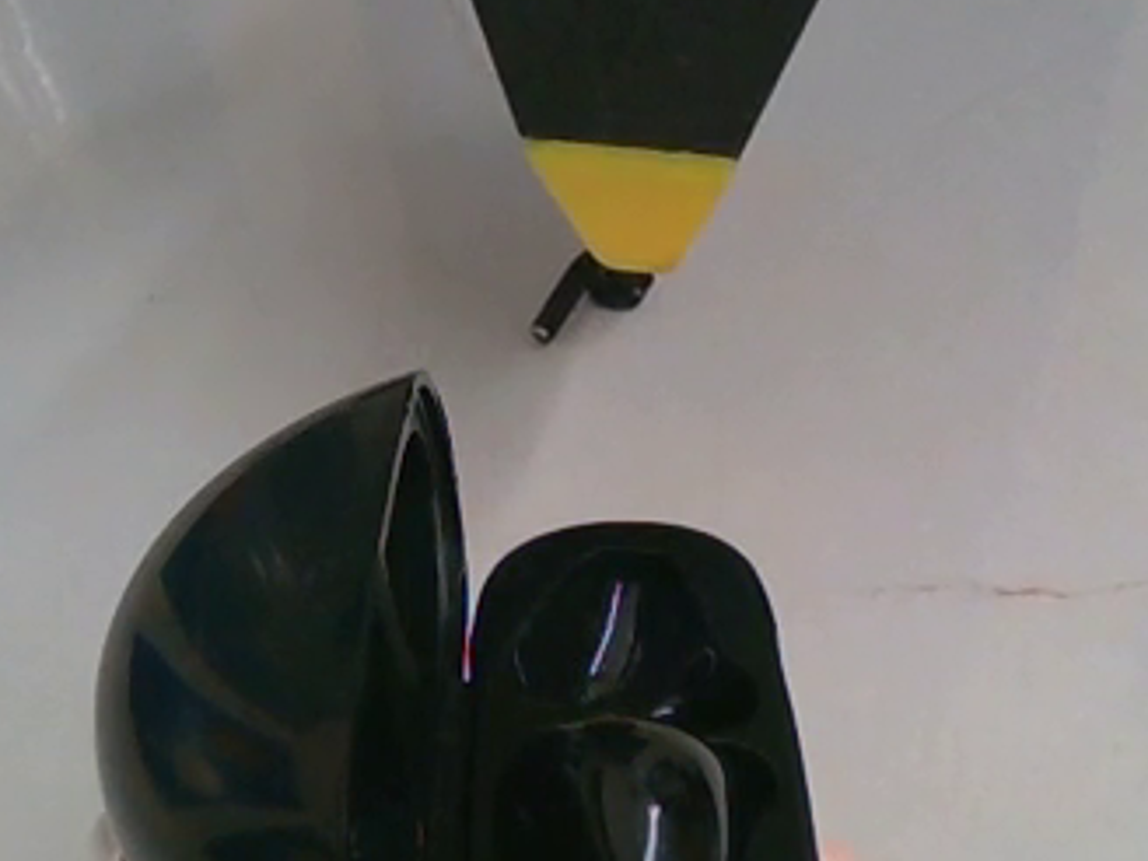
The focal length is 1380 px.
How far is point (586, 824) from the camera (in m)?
0.074
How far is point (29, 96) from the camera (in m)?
0.395
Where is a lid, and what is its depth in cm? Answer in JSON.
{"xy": [285, 652], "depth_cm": 7.2}
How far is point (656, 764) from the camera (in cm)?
7.6
